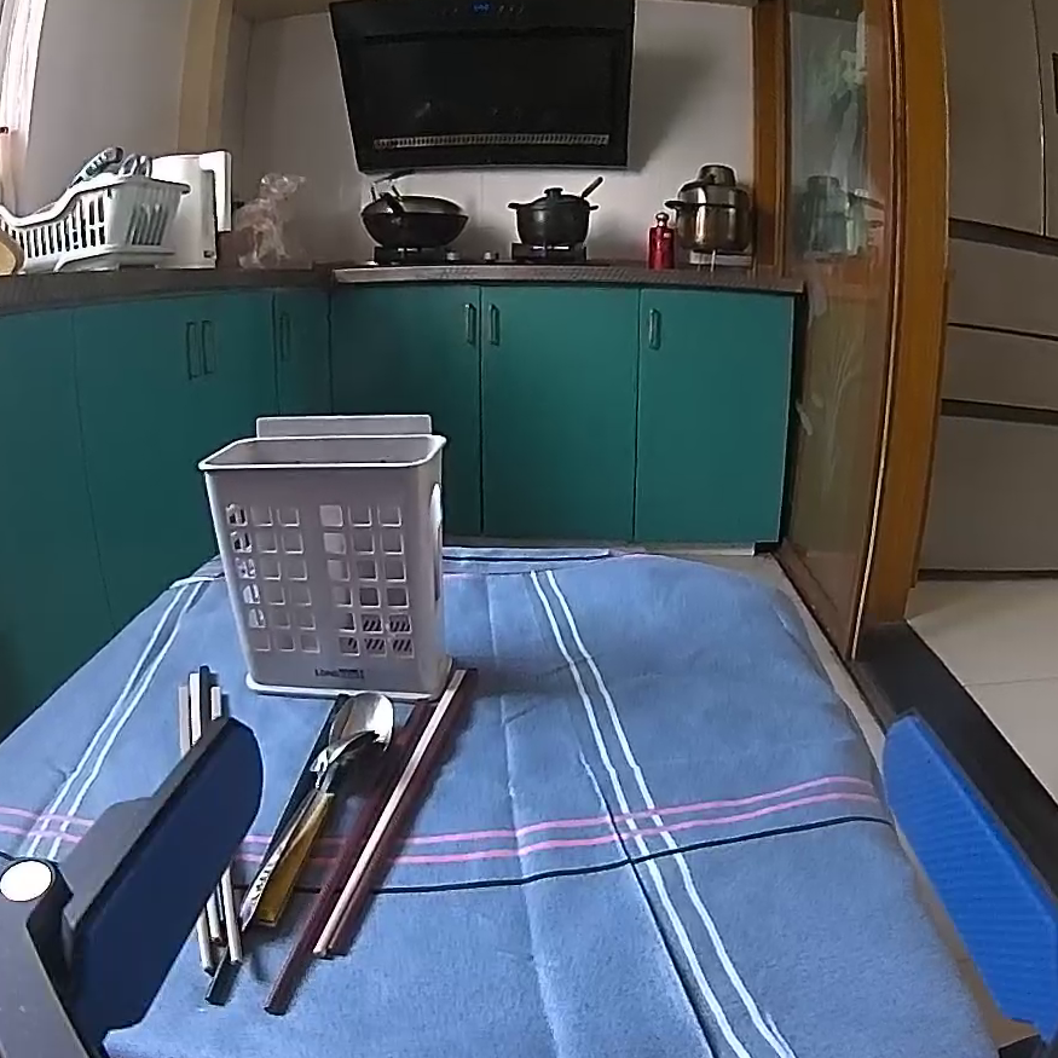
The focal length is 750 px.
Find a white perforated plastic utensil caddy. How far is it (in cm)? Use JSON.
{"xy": [328, 527], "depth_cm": 42.1}
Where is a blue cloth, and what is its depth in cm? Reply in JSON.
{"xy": [649, 909], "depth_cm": 29.3}
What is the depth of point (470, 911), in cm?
29.1
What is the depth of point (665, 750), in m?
0.415
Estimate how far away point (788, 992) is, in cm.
24.3
